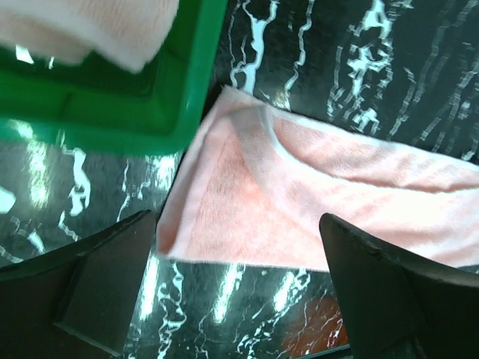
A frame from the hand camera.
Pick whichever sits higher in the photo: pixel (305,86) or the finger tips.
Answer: pixel (305,86)
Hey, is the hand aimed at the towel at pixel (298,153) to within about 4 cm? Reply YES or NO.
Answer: NO
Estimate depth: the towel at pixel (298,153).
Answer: 25.1 cm
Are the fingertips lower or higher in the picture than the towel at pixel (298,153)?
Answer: lower
